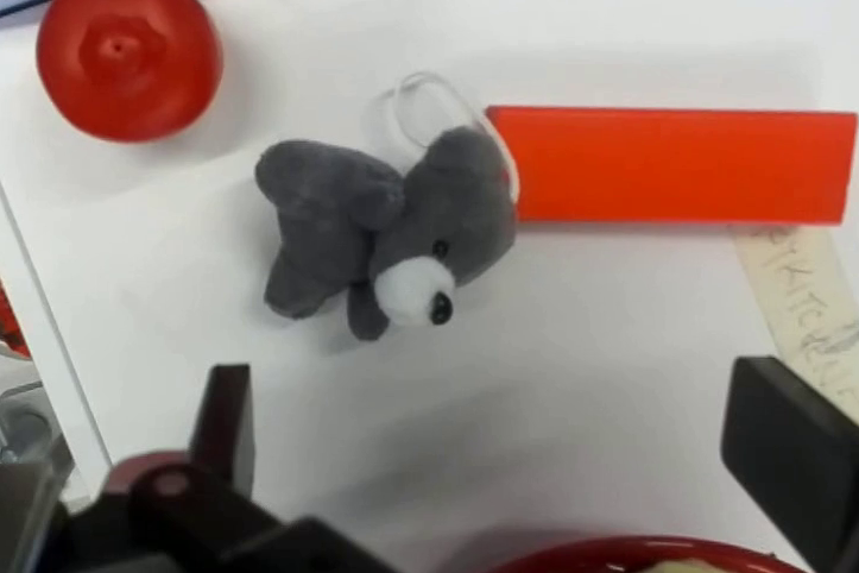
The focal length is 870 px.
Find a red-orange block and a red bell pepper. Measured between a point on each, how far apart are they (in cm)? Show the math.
Red-orange block: at (675, 165), depth ≈ 22.4 cm
Red bell pepper: at (130, 51), depth ≈ 18.5 cm
Difference across the image ≈ 13.2 cm
Depth difference = 22.4 − 18.5 = 3.9 cm
Straight-line distance = √(difference across the image² + depth difference²) = √(13.2² + 3.9²) = 13.8 cm
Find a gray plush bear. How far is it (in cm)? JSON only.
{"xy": [385, 213], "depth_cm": 20.1}
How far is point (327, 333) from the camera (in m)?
0.247
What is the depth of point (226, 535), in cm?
10.0
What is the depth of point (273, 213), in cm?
23.9
